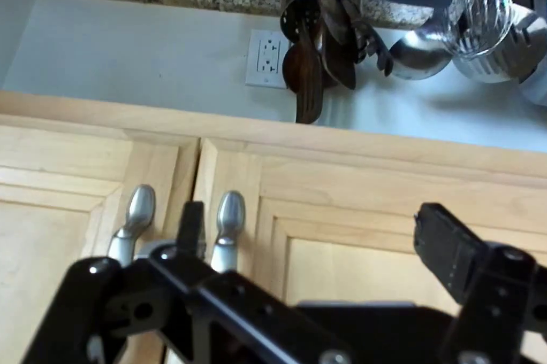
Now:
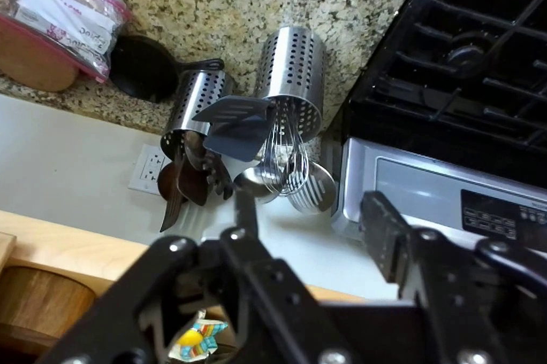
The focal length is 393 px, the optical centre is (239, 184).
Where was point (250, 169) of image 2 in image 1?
[412, 33]
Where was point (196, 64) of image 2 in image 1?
out of view
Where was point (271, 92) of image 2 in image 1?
out of view
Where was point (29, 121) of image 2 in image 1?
[117, 22]
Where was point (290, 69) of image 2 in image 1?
out of view
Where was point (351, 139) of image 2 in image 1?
out of view
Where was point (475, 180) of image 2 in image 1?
out of view
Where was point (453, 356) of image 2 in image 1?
on the gripper
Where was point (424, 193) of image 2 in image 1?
out of view
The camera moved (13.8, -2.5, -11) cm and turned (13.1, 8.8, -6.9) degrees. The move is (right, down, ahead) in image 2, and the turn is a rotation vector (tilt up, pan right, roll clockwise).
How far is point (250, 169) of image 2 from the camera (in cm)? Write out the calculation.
In image 1: (412, 33)
Lens distortion: small
Corrected for the turn = (412, 33) rotated by (-13.1, -8.8, 6.9) degrees = (347, 150)
Parallax in x = 347 − 250 = 97 px
Pixels from centre = 347 − 239 = 108 px
Depth = (focal length × move right − pixels from centre × move ahead) / parallax = (393 × 13.8 − 108 × (-11)) / 97 = (5423.4 − (-1188)) / 97 = 6611.4 / 97 = 68.2 cm
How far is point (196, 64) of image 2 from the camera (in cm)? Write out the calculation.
In image 1: out of view, so can't triangulate
Estimated depth ≈ 78.2 cm
